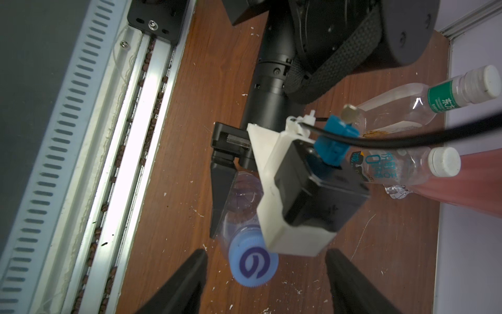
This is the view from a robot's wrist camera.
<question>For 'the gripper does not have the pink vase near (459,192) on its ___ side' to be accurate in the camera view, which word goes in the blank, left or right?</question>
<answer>left</answer>
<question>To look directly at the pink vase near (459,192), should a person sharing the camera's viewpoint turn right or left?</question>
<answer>right</answer>
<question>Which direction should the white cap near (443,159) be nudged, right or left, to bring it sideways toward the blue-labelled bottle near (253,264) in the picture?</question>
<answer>left</answer>
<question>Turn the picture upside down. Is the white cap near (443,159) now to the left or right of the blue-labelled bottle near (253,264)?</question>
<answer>left</answer>
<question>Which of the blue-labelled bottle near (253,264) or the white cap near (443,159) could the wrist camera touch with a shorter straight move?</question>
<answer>the blue-labelled bottle</answer>
